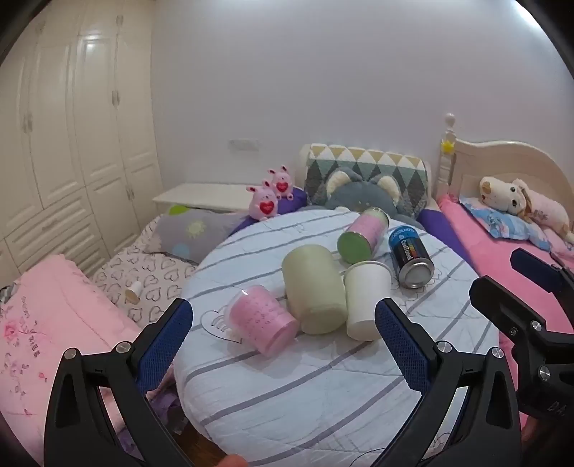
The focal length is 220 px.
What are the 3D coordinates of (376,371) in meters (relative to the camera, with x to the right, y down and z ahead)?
(0.109, 0.156, 0.202)

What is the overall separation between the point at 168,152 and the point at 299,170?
1.231 metres

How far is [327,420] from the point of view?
0.522 ft

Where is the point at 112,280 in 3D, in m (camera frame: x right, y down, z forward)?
(-0.929, 0.240, 0.935)

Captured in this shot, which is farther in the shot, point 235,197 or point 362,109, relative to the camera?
point 235,197

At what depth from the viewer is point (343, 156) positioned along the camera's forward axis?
1.095m

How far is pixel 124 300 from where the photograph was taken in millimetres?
818

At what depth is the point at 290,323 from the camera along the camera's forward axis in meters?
0.224

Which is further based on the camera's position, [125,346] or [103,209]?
[103,209]

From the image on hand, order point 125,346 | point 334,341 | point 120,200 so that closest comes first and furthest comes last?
1. point 125,346
2. point 334,341
3. point 120,200

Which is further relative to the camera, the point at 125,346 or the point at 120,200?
the point at 120,200

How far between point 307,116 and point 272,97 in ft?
0.841

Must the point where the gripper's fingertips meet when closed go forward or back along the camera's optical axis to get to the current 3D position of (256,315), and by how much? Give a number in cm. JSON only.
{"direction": "forward", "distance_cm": 9.5}

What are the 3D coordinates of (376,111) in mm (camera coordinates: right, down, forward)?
(528, -690, 1007)

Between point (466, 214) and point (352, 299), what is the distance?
3.579ft

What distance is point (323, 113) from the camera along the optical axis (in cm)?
112.2

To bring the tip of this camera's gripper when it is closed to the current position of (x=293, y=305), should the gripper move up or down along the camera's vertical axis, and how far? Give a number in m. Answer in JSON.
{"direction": "down", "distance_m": 0.050}

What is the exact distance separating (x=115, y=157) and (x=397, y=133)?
197.5 cm

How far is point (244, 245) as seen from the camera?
43.9 centimetres

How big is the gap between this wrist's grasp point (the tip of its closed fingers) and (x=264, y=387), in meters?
0.144

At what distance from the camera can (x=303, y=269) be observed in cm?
27.6

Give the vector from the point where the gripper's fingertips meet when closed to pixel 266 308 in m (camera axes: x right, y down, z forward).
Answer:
(-0.017, 0.044, 0.101)

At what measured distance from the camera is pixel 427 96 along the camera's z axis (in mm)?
839

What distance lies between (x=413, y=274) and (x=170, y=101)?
76.27 inches

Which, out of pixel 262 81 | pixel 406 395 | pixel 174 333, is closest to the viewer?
pixel 174 333

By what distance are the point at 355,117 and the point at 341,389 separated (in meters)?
1.261

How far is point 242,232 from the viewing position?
48.9 centimetres
